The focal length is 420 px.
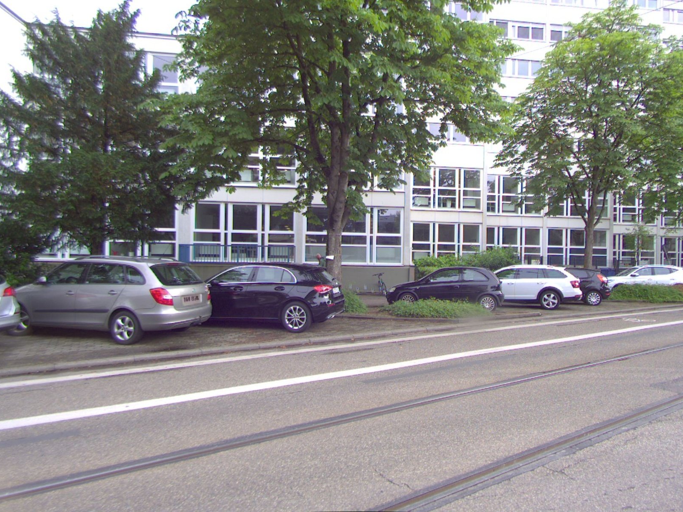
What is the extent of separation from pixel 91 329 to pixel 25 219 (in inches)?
182

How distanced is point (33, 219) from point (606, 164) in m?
19.9

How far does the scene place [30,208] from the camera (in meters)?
11.1

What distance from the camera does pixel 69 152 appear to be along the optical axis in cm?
1119

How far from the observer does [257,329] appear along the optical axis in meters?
8.88

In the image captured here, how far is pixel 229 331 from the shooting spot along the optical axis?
28.5 ft

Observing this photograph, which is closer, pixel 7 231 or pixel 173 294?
pixel 173 294

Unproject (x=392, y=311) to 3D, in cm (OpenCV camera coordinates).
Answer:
(136, 142, 1112)

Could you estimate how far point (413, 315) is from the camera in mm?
10685

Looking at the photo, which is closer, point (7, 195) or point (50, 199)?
point (7, 195)

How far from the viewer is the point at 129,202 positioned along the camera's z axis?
39.6 ft

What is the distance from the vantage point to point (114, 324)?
7798mm

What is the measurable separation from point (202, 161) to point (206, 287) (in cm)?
487

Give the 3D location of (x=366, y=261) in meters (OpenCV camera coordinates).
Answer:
(1.31, 0.26, 21.51)

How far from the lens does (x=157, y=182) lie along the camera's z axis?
12575mm

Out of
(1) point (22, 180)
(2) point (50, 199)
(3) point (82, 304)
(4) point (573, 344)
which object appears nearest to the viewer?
(4) point (573, 344)

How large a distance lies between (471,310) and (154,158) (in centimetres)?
977

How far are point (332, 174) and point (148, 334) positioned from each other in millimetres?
6383

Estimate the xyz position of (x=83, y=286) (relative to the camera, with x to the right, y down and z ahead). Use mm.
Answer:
(-4649, 533, 7842)

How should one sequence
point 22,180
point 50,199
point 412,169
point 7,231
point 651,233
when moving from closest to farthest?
point 22,180
point 7,231
point 50,199
point 412,169
point 651,233

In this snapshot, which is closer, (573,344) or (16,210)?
(573,344)

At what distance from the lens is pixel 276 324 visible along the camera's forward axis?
9.58 metres

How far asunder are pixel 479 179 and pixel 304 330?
2401 cm
